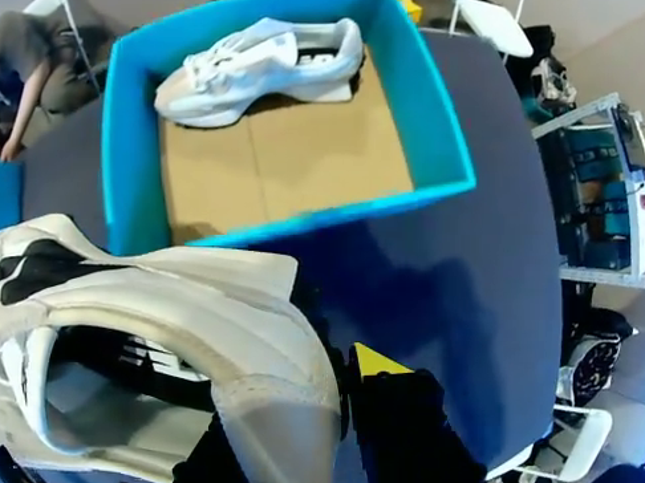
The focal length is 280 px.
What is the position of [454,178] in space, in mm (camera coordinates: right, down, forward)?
(145, -70, 278)

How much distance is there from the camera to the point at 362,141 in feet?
1.245

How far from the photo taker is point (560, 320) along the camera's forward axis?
0.420 metres

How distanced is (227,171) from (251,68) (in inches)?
5.84

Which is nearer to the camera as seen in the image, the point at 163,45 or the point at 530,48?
the point at 163,45

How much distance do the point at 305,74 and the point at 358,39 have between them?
80mm

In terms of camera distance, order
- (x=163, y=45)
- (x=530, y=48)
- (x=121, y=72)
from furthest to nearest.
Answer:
(x=530, y=48) > (x=163, y=45) > (x=121, y=72)

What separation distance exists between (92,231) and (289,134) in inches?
14.15

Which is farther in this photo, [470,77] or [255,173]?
[470,77]

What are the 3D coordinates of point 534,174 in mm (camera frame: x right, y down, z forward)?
(406, -130, 414)

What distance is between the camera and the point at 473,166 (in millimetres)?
400

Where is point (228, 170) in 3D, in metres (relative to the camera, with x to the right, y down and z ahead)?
(-0.129, -0.098, 0.362)

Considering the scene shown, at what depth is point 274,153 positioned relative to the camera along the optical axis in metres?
0.368

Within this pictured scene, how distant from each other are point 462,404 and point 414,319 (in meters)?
0.211

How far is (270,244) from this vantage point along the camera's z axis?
37.1 cm

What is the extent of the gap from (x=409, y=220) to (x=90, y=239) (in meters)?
0.510

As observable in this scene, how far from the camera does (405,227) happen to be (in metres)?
0.388

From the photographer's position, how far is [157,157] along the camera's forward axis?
0.341m

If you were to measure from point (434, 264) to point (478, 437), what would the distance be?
39.3cm

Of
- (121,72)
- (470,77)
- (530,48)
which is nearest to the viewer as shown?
(121,72)

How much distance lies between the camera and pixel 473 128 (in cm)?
40.3

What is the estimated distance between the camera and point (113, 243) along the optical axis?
0.717 ft

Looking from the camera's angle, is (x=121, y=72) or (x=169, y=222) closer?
(x=121, y=72)
